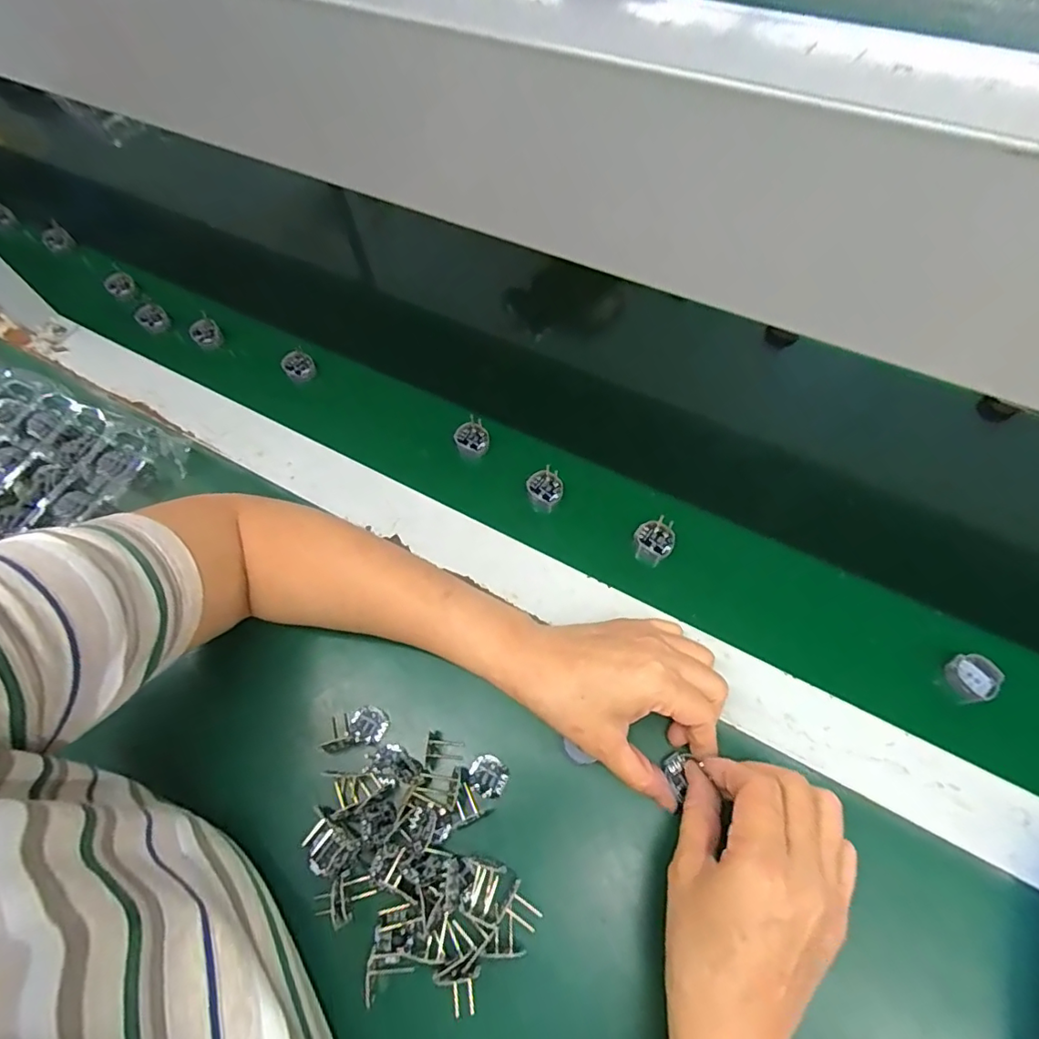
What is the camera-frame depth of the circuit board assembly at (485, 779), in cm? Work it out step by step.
Opposite edges: (488, 753), (488, 799)
Real size across the line of sight ≈ 2.8 cm
Apparent size = 799 − 753 = 46 px
Focal length ≈ 530 px
Depth = focal length × real size ÷ apparent size = 530 × 2.8 ÷ 46 = 32.3 cm
